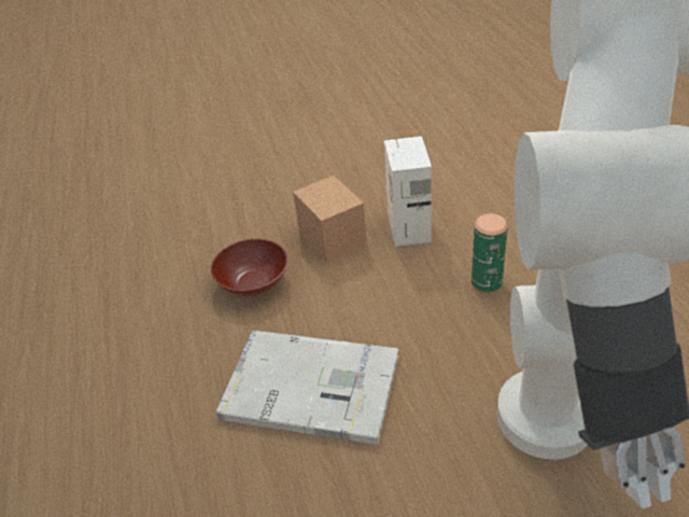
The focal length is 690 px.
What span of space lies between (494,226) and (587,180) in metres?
0.637

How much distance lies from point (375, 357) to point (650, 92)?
0.652m

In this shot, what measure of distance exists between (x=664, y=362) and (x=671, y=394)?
3.4 cm

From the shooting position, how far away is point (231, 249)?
1253 mm

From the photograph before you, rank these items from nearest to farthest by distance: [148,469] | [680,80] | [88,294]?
[148,469]
[88,294]
[680,80]

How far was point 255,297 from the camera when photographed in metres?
1.208

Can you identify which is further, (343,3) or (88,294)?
(343,3)

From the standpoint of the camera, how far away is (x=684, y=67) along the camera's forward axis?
55.1 centimetres

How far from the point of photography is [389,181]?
124.4 centimetres

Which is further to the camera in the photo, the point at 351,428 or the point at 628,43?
the point at 351,428

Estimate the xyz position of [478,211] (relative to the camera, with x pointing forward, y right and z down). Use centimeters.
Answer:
(134.1, 26.0, -9.1)

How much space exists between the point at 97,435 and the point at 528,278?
73.8cm

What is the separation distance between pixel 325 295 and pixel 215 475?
1.218 feet

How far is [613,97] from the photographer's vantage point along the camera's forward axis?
0.495 m

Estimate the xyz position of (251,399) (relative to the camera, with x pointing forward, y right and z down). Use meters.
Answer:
(1.021, -0.138, 0.208)

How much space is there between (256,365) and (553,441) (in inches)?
17.64

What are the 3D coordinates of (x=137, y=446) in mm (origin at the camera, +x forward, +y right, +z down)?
(995, -299, 271)

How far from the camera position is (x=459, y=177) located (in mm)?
1432

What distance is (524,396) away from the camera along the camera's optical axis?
92.1 cm

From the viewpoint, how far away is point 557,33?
593 mm

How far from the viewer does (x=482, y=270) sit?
113.9 centimetres

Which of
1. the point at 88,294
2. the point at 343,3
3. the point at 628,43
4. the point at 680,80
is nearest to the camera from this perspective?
the point at 628,43

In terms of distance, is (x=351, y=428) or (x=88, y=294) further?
(x=88, y=294)
